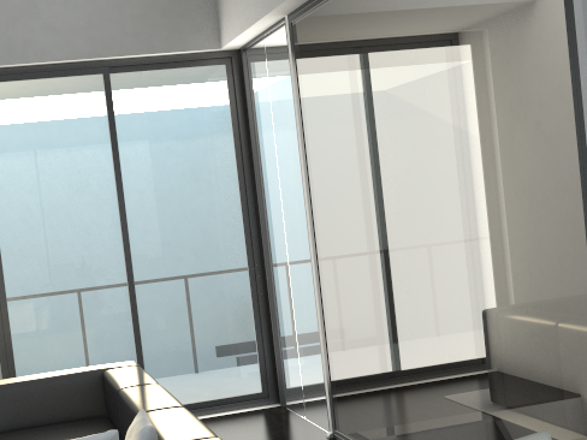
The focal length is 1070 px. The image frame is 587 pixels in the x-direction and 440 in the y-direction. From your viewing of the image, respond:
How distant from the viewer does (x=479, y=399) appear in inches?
184

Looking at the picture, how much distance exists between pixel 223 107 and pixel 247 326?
1663mm

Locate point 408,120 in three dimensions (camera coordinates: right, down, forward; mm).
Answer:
(543, -469, 5102)

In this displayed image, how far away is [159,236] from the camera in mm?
7893

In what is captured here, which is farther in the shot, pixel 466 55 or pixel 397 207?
pixel 397 207

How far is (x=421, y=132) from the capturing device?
4.97m

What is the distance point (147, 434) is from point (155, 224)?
3.86 m

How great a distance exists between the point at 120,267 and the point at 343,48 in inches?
110

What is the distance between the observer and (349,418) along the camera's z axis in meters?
6.47

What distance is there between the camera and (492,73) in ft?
13.9

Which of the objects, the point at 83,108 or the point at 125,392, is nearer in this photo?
the point at 125,392

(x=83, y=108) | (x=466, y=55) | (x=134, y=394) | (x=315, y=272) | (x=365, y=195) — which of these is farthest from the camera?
(x=83, y=108)

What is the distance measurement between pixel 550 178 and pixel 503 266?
1.79 ft

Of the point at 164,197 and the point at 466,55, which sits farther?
the point at 164,197

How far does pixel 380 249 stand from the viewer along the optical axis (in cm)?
564

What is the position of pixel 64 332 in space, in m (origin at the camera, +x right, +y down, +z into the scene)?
(-1.66, 0.82, 7.67)

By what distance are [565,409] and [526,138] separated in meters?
1.02

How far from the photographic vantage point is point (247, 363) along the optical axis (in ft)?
26.5

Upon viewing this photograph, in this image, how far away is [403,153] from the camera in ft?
17.1

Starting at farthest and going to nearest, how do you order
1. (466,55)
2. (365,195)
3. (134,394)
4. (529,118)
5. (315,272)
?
(315,272) → (365,195) → (134,394) → (466,55) → (529,118)

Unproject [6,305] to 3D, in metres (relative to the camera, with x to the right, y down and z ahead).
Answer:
(-2.05, 0.62, 7.55)

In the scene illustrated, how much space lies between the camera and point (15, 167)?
7.58 metres

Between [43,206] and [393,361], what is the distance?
3.18 meters
